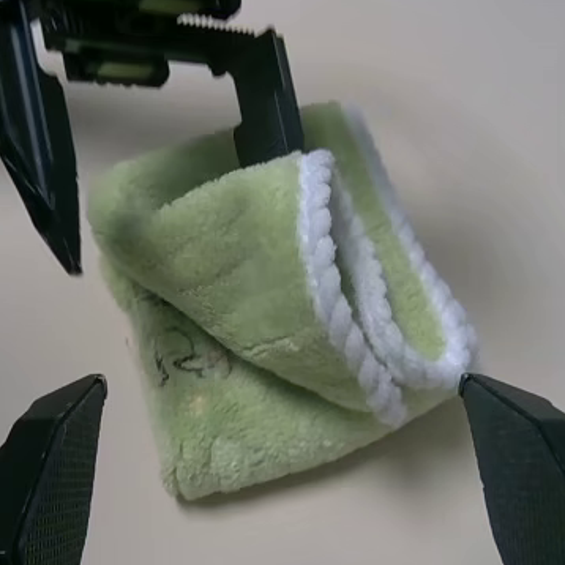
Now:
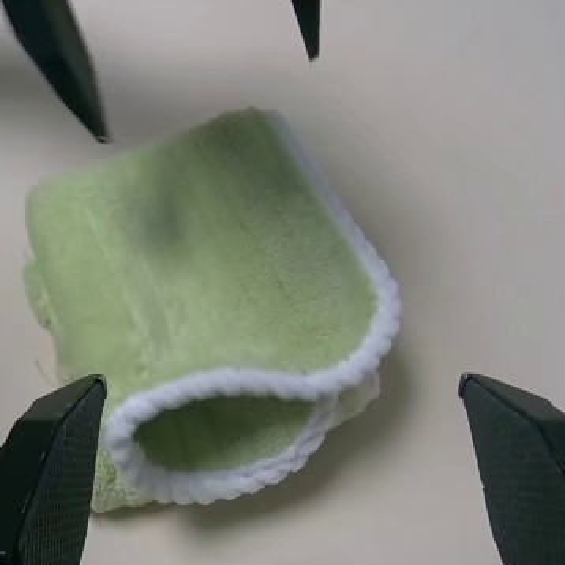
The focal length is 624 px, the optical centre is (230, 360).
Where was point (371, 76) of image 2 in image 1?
[442, 56]
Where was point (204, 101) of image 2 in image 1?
hidden
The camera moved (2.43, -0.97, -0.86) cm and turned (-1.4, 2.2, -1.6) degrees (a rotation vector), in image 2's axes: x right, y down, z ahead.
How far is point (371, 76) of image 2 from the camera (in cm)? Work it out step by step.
In image 1: (442, 56)
Lens distortion: small
Corrected for the turn = (442, 56) rotated by (1.4, -2.2, 1.6) degrees = (427, 47)
Shift in x = 427 - 371 = 56 px
Pixels from centre = 427 - 230 = 197 px
Depth = (focal length · move right - pixels from centre · move ahead) / shift = (624 · 2.43 - 197 · (-0.86)) / 56 = (1516.32 - (-169.42)) / 56 = 1685.74 / 56 = 30.1 cm
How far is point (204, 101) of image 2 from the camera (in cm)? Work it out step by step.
In image 1: hidden, so can't triangulate
Depth by eye ≈ 31.1 cm
